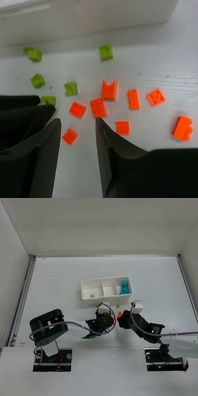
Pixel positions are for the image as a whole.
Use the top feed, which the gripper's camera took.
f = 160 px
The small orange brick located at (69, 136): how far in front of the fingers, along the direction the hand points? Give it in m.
approx. 0.024 m

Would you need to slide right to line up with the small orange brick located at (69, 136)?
no

